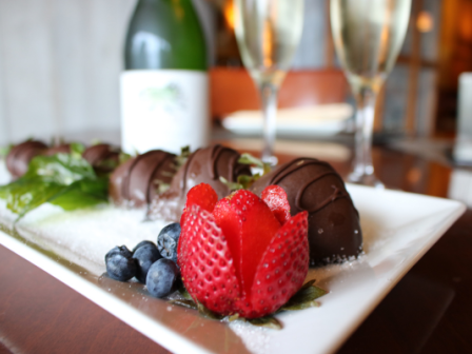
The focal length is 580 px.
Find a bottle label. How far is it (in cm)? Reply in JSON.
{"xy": [163, 110], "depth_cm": 53.3}
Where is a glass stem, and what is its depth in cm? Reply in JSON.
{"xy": [365, 133], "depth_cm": 50.7}
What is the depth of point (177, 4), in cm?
64.3
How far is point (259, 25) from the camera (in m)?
0.524
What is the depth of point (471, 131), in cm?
78.6
